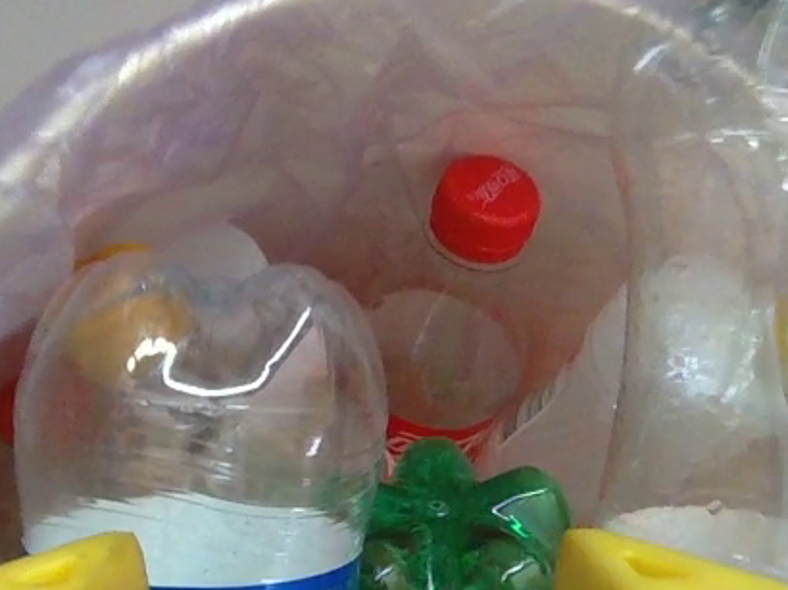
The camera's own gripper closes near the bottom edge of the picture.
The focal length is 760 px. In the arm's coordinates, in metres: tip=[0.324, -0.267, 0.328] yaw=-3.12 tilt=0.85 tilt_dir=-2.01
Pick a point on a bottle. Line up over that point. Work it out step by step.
Bottle: pixel (218, 439)
Where the gripper would land: (283, 562)
Offset right in the picture: about -0.011 m
Offset up in the picture: about 0.017 m
Picture right, in the arm's axes = (cos(yaw), sin(yaw)) = (cos(-3.12), sin(-3.12)) = (-1.000, -0.022)
Picture up, in the arm's axes = (-sin(yaw), cos(yaw)) = (0.022, -1.000)
Move = offset right * picture right + offset up * picture up = -0.011 * (-1.000, -0.022) + 0.017 * (0.022, -1.000) = (0.011, -0.017) m
Goal = tip + move = (0.324, -0.267) + (0.011, -0.017) = (0.335, -0.284) m
Distance to move = sqrt(0.011^2 + (-0.017)^2) = 0.02025 m
Lined up before the move (within 0.02 m)? 0.02025 >= 0.02, so no
